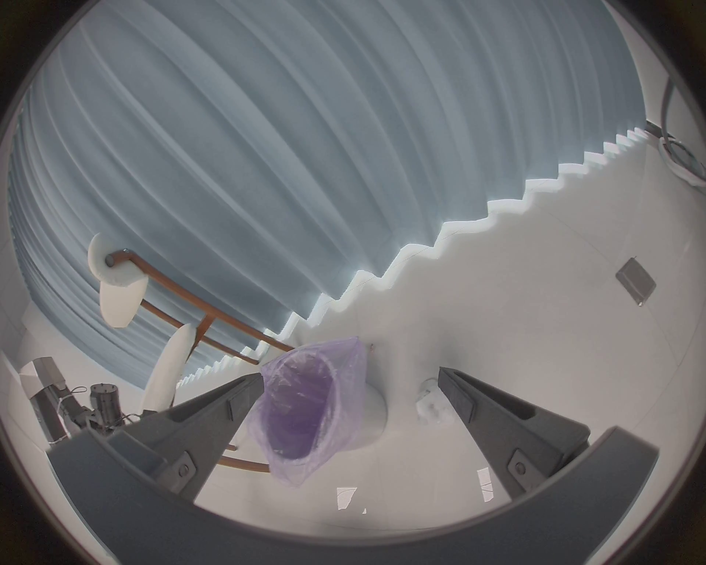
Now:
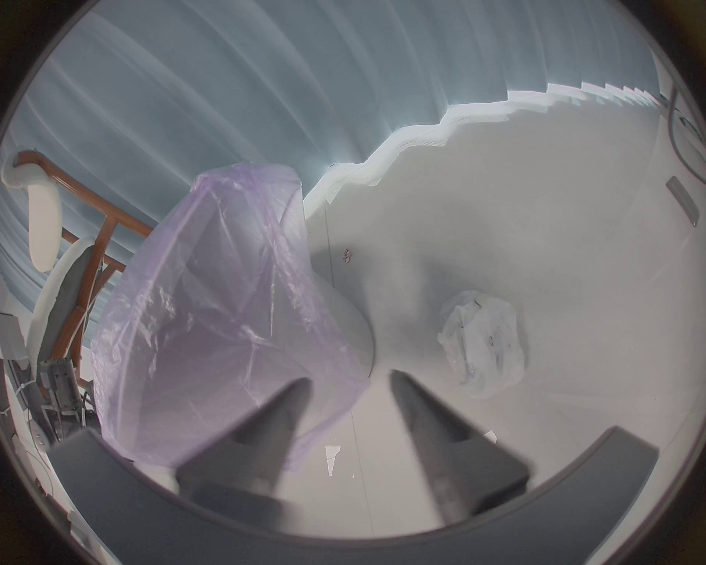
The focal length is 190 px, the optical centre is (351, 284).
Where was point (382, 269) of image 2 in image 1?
[392, 360]
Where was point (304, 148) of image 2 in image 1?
[340, 263]
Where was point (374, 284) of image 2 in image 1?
[388, 369]
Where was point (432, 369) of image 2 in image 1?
[415, 415]
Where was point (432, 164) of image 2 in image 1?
[425, 287]
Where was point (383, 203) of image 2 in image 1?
[394, 314]
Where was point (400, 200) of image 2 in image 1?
[404, 314]
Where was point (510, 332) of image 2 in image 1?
[448, 400]
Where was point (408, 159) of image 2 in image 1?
[411, 278]
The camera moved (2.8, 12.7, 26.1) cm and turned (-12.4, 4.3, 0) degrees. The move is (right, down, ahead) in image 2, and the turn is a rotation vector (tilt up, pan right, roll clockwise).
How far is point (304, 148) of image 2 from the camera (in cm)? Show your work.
Match in image 1: (340, 263)
Lens distortion: too large to triangulate
Estimated depth ≈ 43.5 cm
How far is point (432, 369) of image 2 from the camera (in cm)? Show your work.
Match in image 1: (415, 415)
Lens distortion: too large to triangulate
Estimated depth ≈ 19.7 cm
